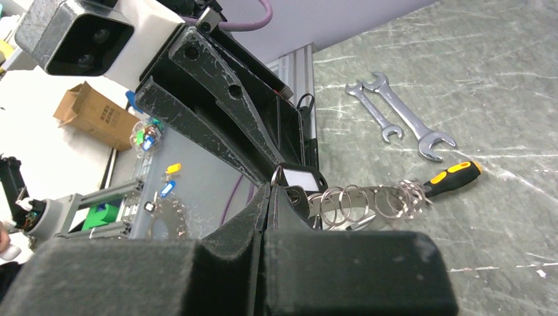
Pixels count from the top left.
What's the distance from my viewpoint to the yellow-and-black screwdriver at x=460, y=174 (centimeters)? 37.3 cm
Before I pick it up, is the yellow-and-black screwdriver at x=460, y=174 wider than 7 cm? no
